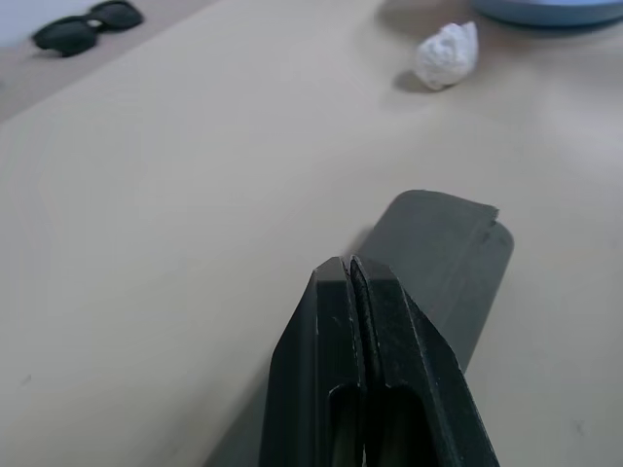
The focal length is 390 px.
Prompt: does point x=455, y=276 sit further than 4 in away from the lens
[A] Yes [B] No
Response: A

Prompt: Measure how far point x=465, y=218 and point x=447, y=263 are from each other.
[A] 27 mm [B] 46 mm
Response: A

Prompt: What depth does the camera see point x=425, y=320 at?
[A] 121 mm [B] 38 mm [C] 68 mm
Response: C

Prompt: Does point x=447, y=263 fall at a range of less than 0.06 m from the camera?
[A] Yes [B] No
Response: B

